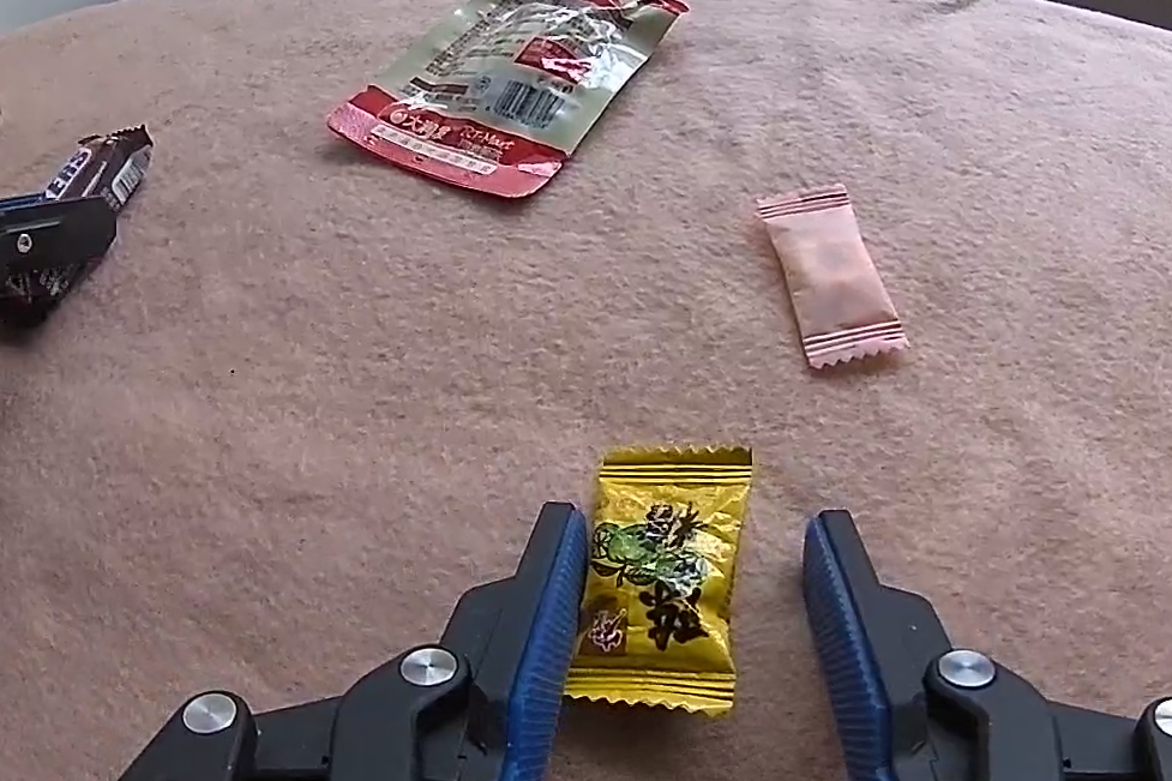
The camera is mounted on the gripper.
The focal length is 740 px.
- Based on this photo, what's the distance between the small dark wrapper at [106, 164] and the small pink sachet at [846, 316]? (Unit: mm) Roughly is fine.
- ~222 mm
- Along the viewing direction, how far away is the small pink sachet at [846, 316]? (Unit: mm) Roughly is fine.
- About 155 mm from the camera.
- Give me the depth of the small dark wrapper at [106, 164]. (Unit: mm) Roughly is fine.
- It's 174 mm away.
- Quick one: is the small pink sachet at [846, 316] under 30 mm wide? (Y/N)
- Y.
